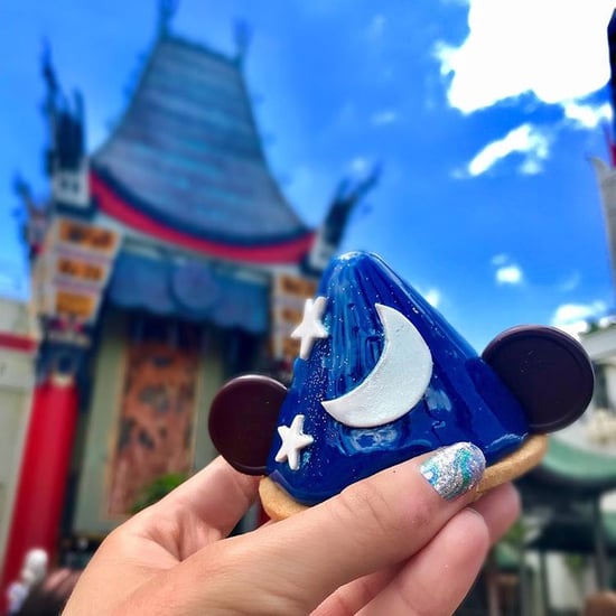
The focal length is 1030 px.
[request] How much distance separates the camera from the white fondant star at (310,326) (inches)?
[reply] 9.6in.
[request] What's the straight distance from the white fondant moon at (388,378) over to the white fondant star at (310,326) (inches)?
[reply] 1.0in.
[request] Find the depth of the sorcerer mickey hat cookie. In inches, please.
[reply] 8.9in.
